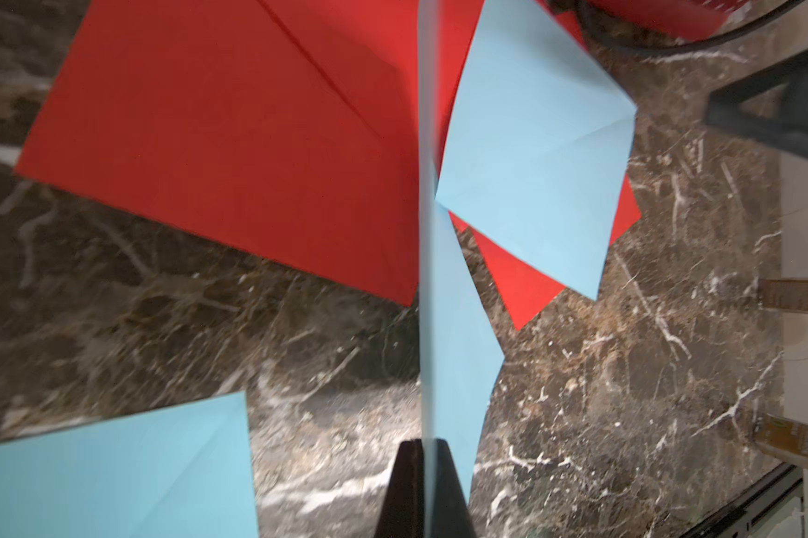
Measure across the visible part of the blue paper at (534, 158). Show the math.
Real span ≈ 18.7 cm
Edges: (513, 254), (564, 29)
Span in the image = sqrt((564 - 513)^2 + (254 - 29)^2) = 231 px
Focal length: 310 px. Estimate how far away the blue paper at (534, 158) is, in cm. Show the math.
Distance = focal length * real span / span in the image = 310 * 18.7 / 231 = 25.1 cm
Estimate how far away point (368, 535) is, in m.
0.191
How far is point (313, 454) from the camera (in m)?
0.177
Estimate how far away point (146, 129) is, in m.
0.145
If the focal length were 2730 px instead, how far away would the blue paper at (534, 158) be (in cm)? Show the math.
Distance = focal length * real span / span in the image = 2730 * 18.7 / 231 = 221.0 cm
